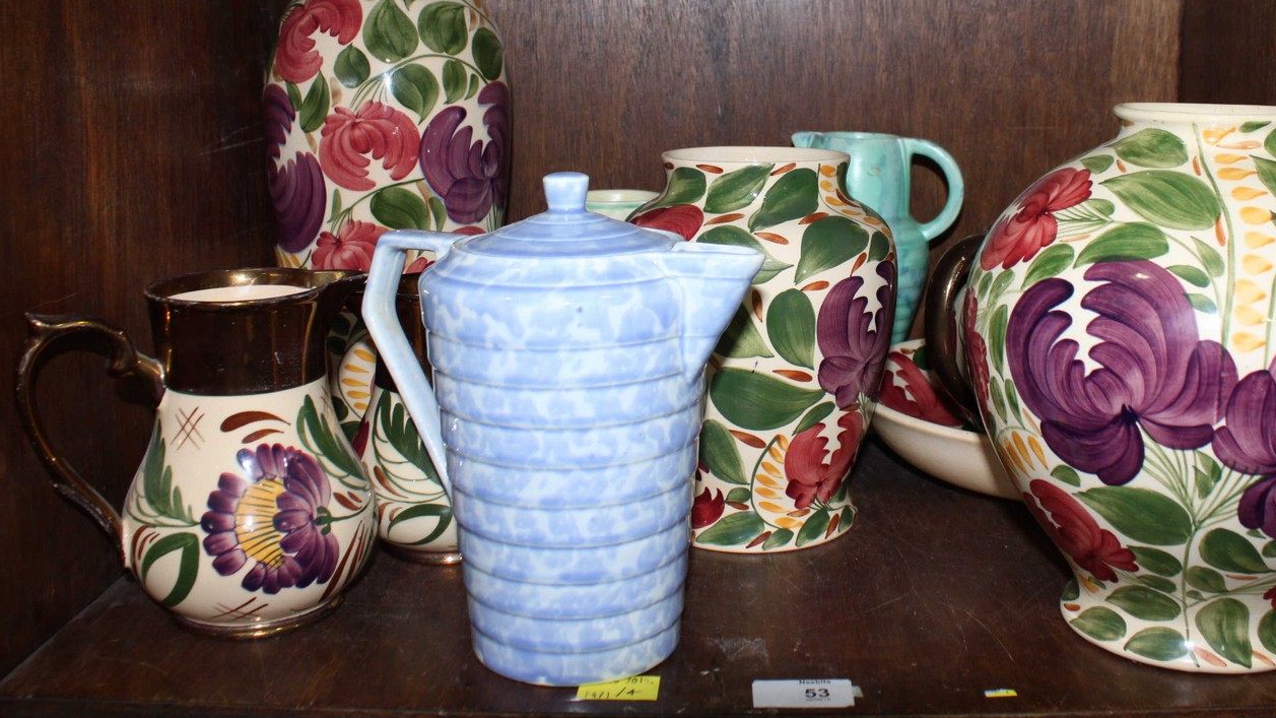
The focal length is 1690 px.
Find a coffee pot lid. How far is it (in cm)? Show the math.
Location: (566, 229)
Edge pixels: (455, 245), (675, 236)
Apparent size = √((675 - 455)² + (245 - 236)²) = 220 px
Real size ≈ 8.7 cm
Distance = focal length · real size / apparent size = 1690 · 8.7 / 220 = 66.8 cm
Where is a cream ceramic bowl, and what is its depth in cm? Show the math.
Location: (931, 437)
Edge pixels: (885, 372), (1005, 499)
Apparent size = √((1005 - 885)² + (499 - 372)²) = 175 px
Real size ≈ 8.7 cm
Distance = focal length · real size / apparent size = 1690 · 8.7 / 175 = 84.0 cm
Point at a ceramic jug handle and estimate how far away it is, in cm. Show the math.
Location: (395, 333)
Edge pixels: (391, 232), (444, 482)
Apparent size = √((444 - 391)² + (482 - 232)²) = 256 px
Real size ≈ 10.5 cm
Distance = focal length · real size / apparent size = 1690 · 10.5 / 256 = 69.3 cm
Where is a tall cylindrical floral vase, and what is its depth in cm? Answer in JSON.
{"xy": [382, 138], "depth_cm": 83.0}
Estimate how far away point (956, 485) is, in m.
0.873
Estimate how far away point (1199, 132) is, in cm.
68.3
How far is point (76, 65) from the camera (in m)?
0.702
